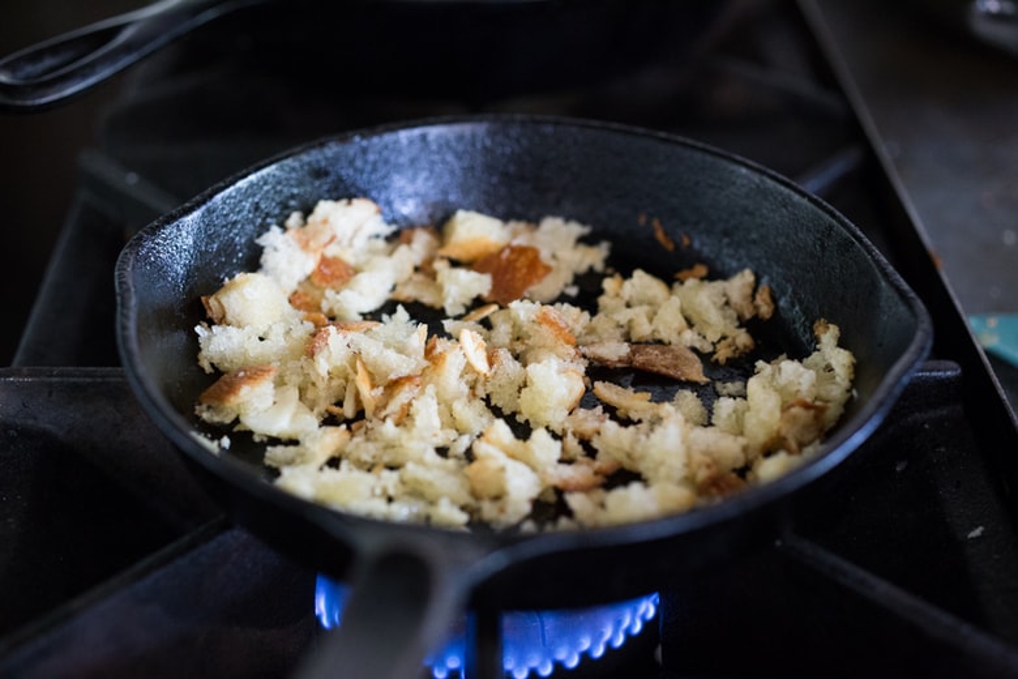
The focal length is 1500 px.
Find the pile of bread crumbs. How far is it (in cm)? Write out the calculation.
Position in the image: (499, 376)
Endpoints: (201, 340), (838, 413)
Span in pixels = √((838 − 201)² + (413 − 340)²) = 641 px
Actual span ≈ 20.3 cm
Depth = focal length × actual span ÷ span in pixels = 1500 × 20.3 ÷ 641 = 47.5 cm
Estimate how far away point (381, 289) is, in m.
0.528
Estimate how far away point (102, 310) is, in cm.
56.8
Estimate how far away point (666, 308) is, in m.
0.514
